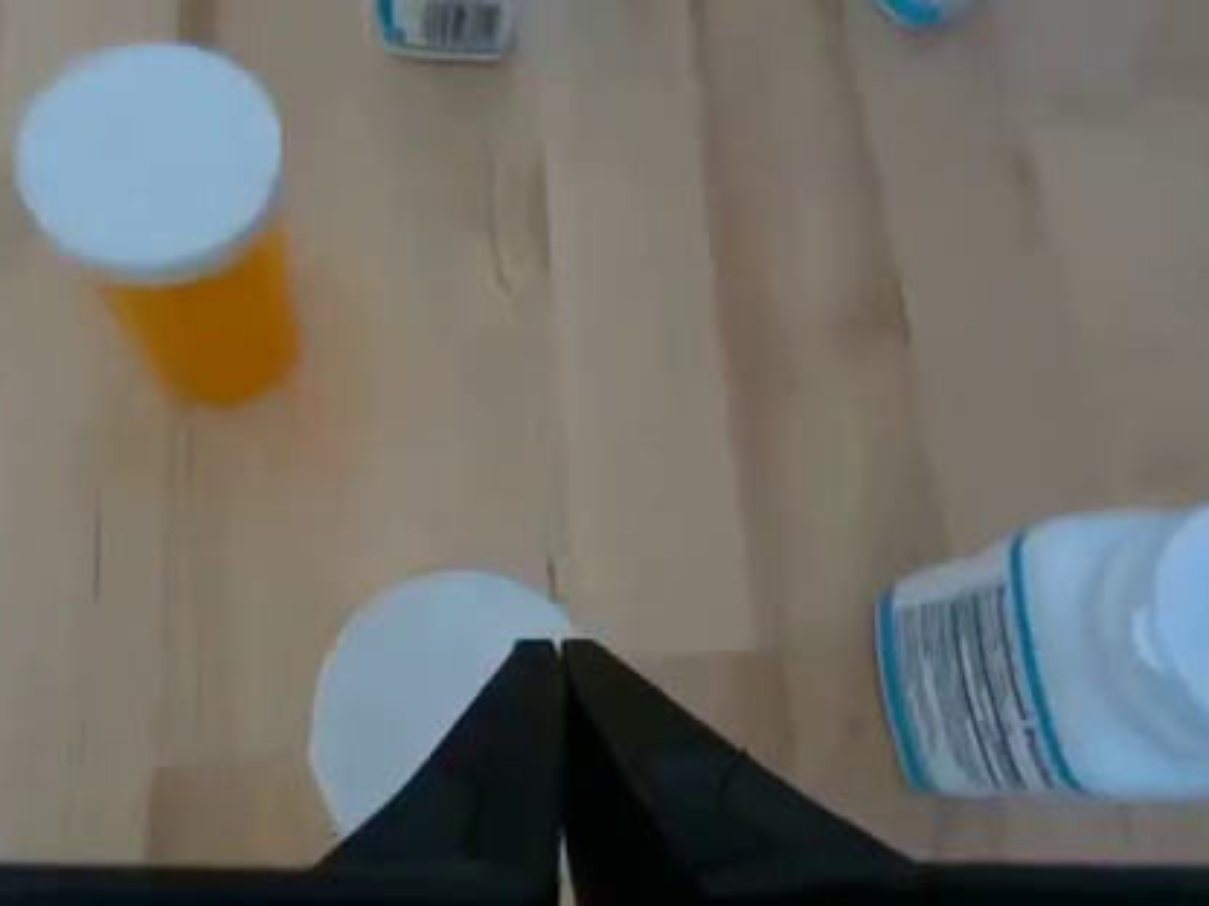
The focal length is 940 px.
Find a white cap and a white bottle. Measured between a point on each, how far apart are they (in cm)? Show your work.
White cap: pixel (417, 712), depth ≈ 13.8 cm
White bottle: pixel (1131, 654), depth ≈ 14.5 cm
Offset in the image plane ≈ 11.1 cm
Depth offset = 14.5 - 13.8 = 0.7 cm
Straight-line distance = sqrt(offset in the image plane^2 + depth offset^2) = sqrt(11.1^2 + 0.7^2) = 11.1 cm
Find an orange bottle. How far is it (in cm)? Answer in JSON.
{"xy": [175, 248], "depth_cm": 15.6}
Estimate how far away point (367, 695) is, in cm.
13.9
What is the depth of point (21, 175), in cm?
15.6
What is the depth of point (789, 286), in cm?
24.2
